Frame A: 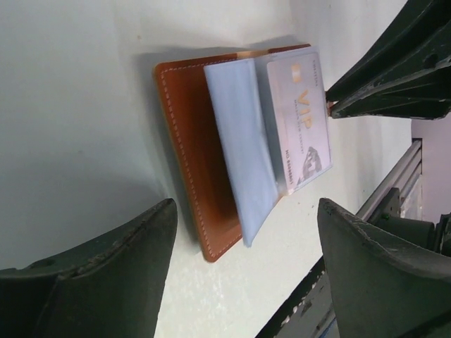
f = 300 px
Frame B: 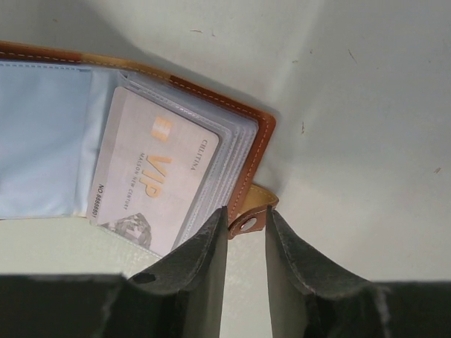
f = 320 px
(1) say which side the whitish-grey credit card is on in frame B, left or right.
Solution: left
